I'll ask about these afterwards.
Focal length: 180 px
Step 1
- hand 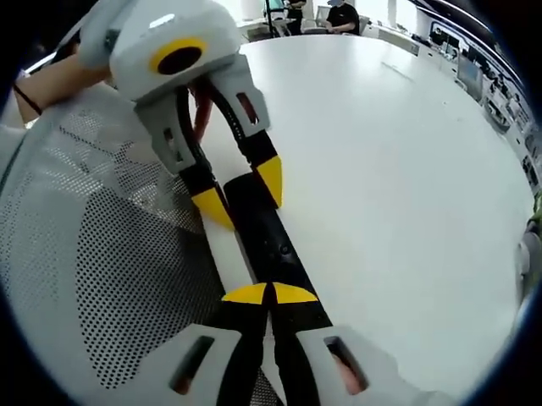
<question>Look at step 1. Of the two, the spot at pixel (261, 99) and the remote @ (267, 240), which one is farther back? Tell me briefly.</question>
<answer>Looks like the remote @ (267, 240).</answer>
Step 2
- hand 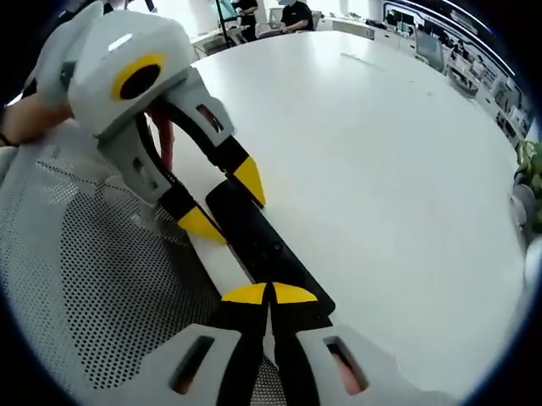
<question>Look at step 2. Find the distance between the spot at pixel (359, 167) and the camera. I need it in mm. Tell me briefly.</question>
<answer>190 millimetres, roughly.</answer>
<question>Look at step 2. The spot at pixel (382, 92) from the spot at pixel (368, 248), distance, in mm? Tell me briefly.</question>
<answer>Roughly 336 millimetres.</answer>
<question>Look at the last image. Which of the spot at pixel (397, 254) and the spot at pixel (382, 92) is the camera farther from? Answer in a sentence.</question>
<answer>I'd go with the spot at pixel (382, 92).</answer>
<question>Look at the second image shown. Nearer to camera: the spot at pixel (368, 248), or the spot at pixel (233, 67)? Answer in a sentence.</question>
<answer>The nearer one is the spot at pixel (368, 248).</answer>
